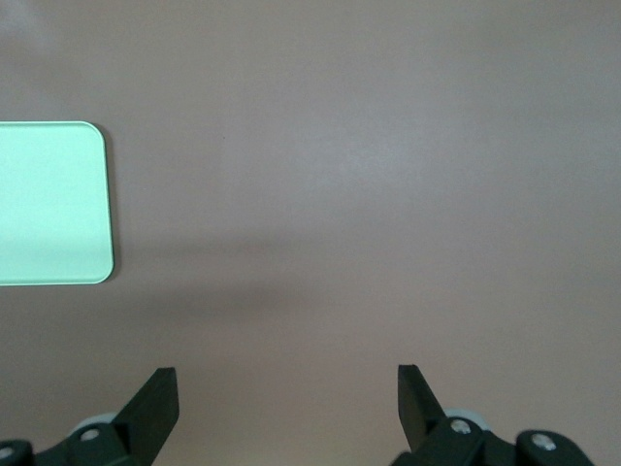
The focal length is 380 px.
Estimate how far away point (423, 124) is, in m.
0.615
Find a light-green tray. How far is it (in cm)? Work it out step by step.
Pixel: (54, 206)
Endpoints: (54, 122), (56, 284)
Apparent span = √((56 − 54)² + (284 − 122)²) = 162 px
Real span ≈ 26.5 cm
Distance = focal length × real span / apparent span = 380 × 26.5 / 162 = 62.2 cm
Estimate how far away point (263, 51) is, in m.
0.596
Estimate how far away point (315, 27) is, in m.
0.594
